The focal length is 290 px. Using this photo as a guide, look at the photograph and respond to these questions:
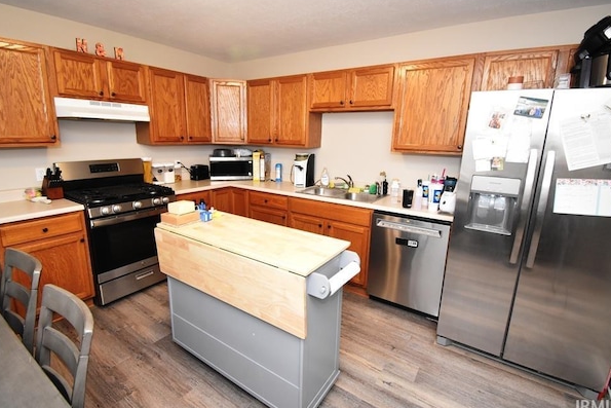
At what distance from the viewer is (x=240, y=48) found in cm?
363

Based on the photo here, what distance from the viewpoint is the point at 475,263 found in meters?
2.17

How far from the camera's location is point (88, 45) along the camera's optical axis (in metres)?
2.87

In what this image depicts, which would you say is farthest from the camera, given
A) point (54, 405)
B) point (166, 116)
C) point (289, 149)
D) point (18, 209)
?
point (289, 149)

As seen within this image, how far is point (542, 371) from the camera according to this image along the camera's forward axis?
207 cm

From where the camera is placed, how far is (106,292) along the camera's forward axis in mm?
2660

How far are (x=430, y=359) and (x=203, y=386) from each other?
1.63m

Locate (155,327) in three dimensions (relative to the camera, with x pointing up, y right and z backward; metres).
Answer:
(-1.03, -1.26, -2.43)

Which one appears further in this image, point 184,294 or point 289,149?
point 289,149

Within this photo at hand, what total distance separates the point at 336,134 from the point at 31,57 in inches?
117

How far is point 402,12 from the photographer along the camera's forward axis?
250cm

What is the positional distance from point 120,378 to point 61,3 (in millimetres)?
2983

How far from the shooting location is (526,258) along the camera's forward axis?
6.55 feet

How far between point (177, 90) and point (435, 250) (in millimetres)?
3280

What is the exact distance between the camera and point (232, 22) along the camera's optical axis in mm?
2740

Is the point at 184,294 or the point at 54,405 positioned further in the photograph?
the point at 184,294

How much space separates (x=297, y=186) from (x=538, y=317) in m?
2.56

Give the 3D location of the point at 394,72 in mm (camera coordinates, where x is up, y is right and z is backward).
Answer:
(1264, 854, -2818)

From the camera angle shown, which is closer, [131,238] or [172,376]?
[172,376]

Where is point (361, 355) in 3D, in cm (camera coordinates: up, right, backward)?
(-113, 42, -223)

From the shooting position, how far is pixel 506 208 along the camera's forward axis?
2.04 meters

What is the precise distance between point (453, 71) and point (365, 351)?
243cm

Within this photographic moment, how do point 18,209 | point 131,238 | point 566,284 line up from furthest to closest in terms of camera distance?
point 131,238 > point 18,209 > point 566,284
